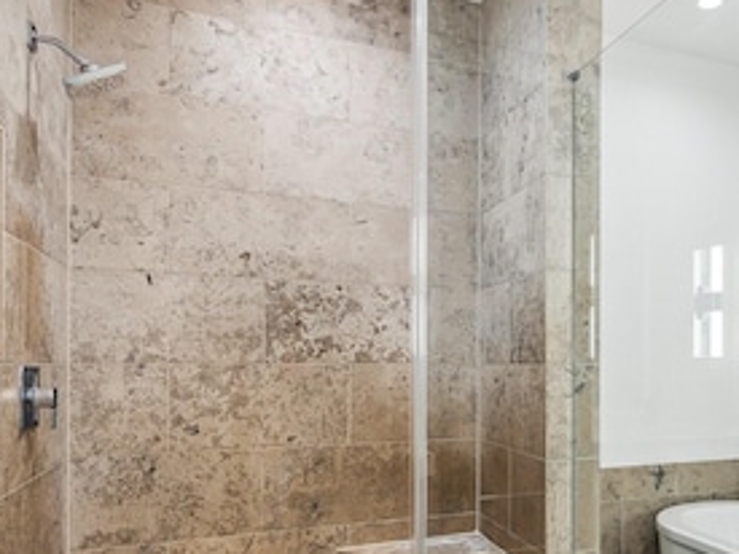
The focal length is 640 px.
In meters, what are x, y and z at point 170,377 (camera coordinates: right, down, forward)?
(-0.66, 0.38, 2.47)

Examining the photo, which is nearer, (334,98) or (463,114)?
(463,114)

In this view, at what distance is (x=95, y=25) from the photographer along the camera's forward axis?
2.61 metres

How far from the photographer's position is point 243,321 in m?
2.53

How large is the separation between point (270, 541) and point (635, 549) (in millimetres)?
1365

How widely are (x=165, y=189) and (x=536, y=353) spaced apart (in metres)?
1.48

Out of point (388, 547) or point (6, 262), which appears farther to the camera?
point (388, 547)

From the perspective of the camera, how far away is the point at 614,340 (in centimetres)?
176

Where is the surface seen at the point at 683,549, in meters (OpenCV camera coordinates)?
(0.89, 0.78, 1.58)

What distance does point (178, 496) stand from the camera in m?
2.40

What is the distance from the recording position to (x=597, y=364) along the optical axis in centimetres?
177

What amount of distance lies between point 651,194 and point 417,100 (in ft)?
2.66

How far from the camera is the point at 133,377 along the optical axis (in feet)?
8.01

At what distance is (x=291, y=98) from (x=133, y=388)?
3.98 ft

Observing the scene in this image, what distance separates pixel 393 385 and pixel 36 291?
119 cm

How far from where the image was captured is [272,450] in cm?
248

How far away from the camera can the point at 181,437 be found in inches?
96.1

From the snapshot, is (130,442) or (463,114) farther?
(130,442)

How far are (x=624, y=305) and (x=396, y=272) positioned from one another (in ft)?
3.52

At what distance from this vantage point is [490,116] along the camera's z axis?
1.87 m

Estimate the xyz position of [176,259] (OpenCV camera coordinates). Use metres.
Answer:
(-0.63, -0.03, 2.53)
